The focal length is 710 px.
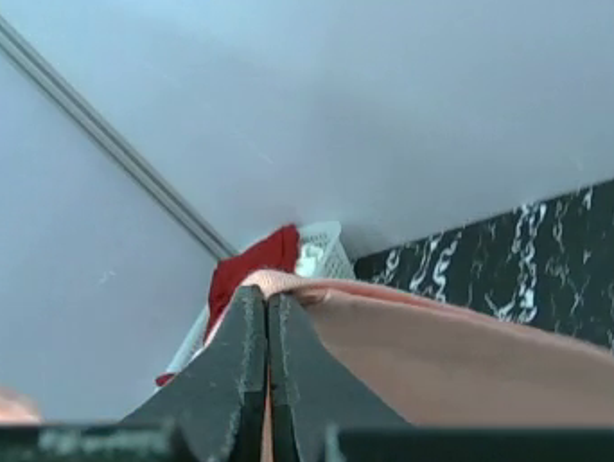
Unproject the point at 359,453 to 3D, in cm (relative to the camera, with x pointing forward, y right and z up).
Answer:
(3.4, 0.3, -1.1)

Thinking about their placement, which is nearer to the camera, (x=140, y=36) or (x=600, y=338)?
(x=600, y=338)

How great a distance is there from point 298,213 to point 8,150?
46.4cm

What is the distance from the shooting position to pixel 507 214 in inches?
39.89

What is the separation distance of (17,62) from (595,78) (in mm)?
833

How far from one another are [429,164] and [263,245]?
0.321m

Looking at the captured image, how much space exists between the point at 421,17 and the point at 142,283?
2.021 ft

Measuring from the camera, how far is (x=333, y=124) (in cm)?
100.1

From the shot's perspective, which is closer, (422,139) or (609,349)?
(609,349)

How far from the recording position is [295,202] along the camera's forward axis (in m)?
1.147

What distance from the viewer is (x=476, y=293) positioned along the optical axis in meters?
0.939

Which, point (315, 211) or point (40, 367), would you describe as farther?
point (315, 211)

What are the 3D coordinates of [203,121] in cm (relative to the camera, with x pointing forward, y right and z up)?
(107.2, -15.9, 16.8)

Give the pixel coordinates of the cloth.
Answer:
(555,387)

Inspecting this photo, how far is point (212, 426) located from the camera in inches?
3.10

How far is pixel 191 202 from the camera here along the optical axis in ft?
4.032

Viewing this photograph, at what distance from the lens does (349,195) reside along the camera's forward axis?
3.592 ft

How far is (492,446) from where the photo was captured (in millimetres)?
35
